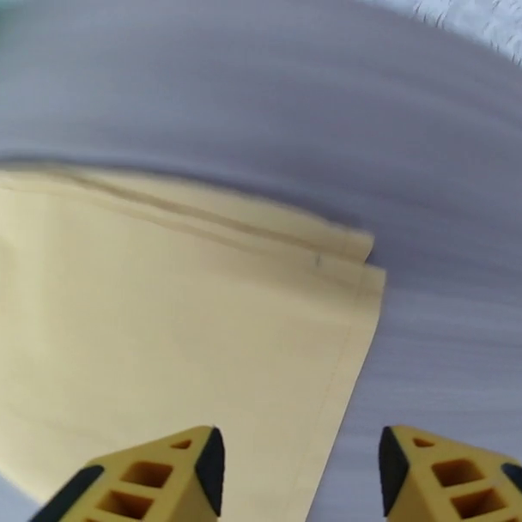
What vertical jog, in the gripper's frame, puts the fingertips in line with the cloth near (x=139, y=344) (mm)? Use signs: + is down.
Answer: 41
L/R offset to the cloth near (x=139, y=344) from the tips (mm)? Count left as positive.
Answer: 99
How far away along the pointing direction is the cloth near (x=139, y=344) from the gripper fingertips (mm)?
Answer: 88
